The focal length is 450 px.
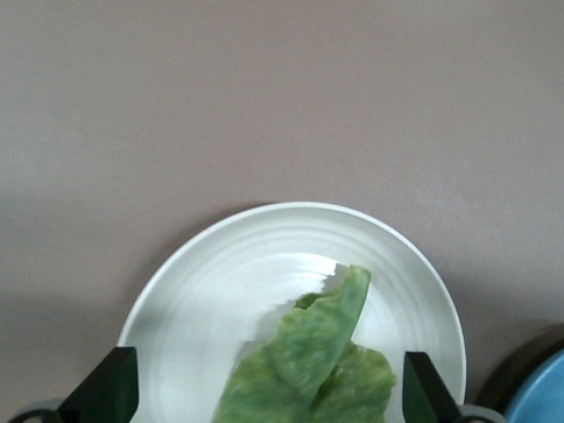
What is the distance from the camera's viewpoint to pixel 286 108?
273 millimetres

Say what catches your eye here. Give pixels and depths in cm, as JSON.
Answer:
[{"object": "plate", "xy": [192, 302], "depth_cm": 25.4}, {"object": "leaf", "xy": [308, 395], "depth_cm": 25.4}]

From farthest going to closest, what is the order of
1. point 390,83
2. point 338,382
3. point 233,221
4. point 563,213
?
1. point 563,213
2. point 390,83
3. point 338,382
4. point 233,221

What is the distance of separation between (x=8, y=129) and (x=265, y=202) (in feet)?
0.475

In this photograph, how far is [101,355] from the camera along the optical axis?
25.5cm

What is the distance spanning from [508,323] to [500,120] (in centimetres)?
13.8

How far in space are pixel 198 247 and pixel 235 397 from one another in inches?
3.54

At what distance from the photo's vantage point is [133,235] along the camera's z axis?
258 millimetres

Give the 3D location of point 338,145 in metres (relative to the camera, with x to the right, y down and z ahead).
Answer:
(0.035, -0.041, 0.279)

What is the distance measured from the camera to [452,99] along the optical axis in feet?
0.960

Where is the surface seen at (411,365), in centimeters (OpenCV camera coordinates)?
(4.0, 4.7, 13.7)

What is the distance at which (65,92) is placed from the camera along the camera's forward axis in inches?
9.90

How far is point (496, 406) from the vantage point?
29.8 cm

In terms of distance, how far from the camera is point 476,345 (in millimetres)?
295

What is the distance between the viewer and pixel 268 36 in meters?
0.271

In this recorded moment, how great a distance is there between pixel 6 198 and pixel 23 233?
21 mm

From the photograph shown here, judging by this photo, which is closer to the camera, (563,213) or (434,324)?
(434,324)

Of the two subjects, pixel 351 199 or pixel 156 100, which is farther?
pixel 351 199
